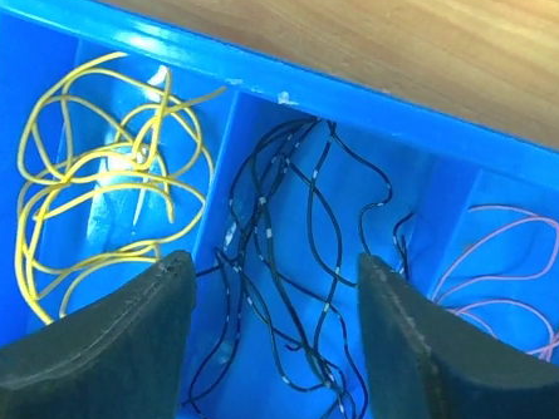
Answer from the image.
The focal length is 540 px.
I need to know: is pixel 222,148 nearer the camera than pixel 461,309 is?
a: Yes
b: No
a: Yes
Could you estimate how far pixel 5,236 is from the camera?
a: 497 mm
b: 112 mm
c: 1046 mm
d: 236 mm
d: 236 mm
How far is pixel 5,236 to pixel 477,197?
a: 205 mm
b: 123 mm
a: 205 mm
